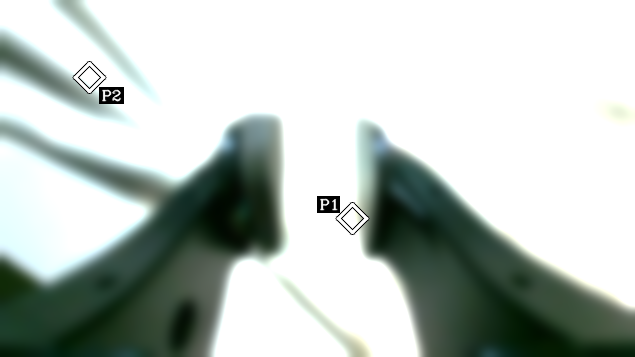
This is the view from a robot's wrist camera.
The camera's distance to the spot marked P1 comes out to one hundred eighty-five millimetres.
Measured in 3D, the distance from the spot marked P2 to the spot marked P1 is one hundred fifty-six millimetres.
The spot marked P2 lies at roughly one hundred seventy-five millimetres from the camera.
